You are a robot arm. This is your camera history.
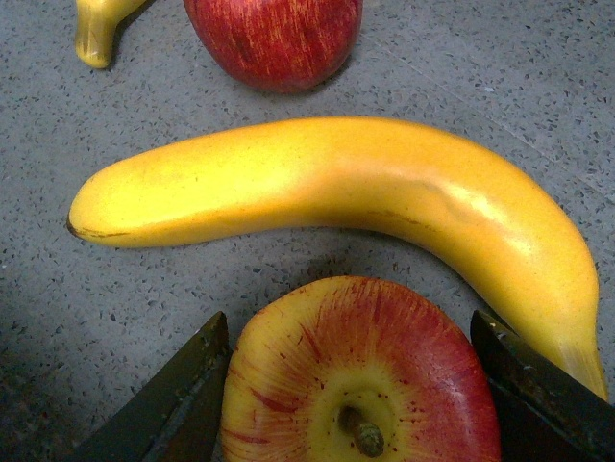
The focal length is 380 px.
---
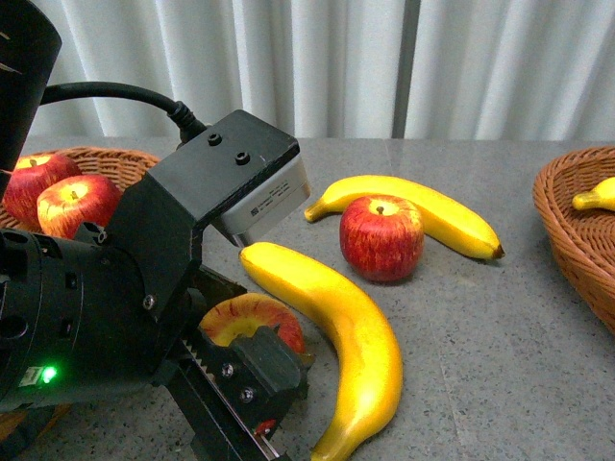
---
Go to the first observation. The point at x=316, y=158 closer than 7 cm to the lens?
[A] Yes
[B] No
B
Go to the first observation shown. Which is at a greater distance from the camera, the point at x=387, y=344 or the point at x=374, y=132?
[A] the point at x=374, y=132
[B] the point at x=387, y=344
A
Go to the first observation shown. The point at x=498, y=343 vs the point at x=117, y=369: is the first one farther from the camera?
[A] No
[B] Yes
A
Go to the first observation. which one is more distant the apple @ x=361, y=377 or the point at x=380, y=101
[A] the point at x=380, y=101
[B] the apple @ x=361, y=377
A
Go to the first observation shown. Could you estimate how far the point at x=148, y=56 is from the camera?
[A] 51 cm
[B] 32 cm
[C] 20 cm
C
